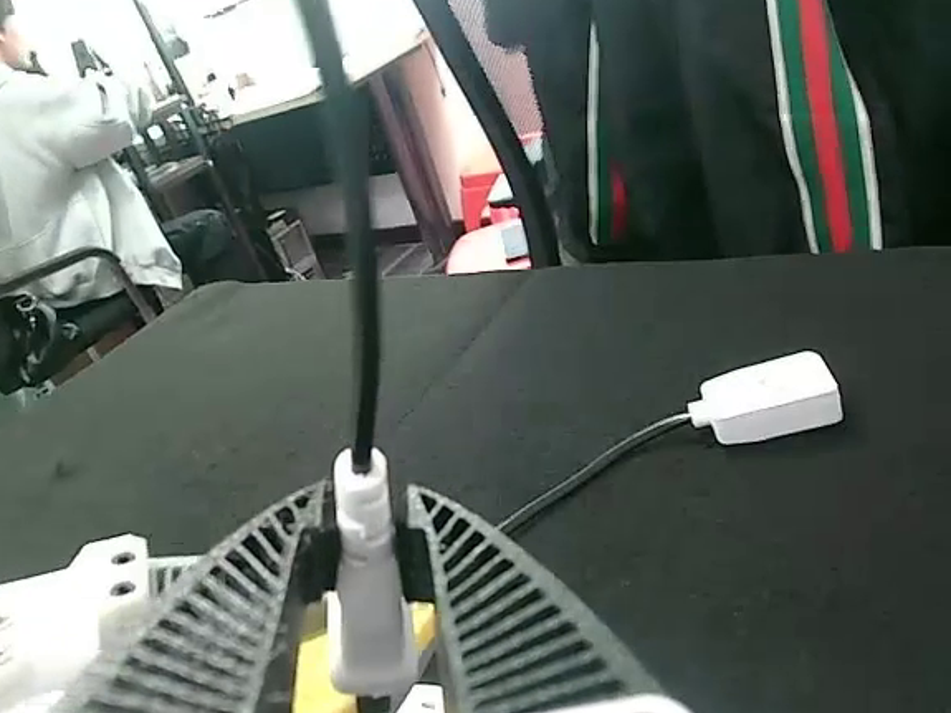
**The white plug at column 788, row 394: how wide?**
Approximately 1.2 inches.

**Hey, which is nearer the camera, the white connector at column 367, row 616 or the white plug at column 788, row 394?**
The white connector.

